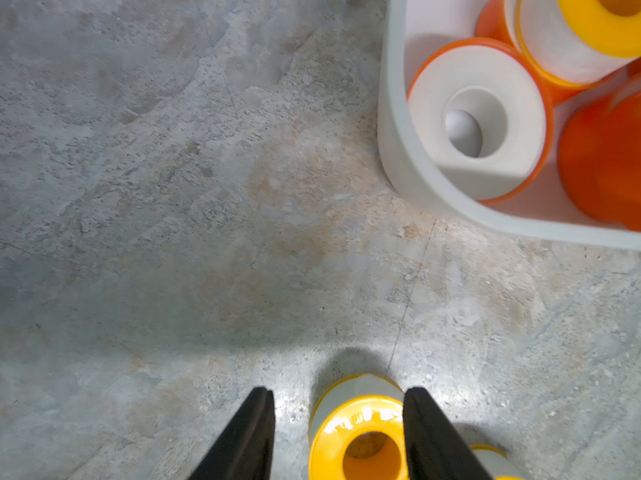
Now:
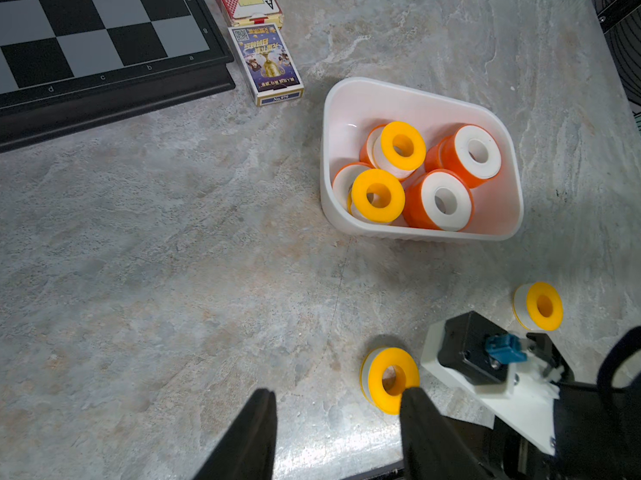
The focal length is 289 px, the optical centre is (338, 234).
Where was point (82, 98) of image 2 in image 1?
out of view
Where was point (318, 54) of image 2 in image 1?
out of view
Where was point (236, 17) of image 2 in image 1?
out of view
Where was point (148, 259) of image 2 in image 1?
[28, 248]
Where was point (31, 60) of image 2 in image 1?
out of view
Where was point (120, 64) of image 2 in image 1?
out of view
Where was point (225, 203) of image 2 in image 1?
[176, 136]
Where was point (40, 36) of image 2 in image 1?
out of view
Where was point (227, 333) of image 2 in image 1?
[176, 397]
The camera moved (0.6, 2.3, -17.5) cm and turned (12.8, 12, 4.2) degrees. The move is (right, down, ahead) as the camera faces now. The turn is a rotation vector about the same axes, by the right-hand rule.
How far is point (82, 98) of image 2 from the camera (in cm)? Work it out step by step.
Match in image 1: out of view, so can't triangulate
Estimated depth ≈ 25.8 cm
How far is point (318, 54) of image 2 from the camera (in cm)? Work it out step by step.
Match in image 1: out of view, so can't triangulate
Estimated depth ≈ 39.3 cm
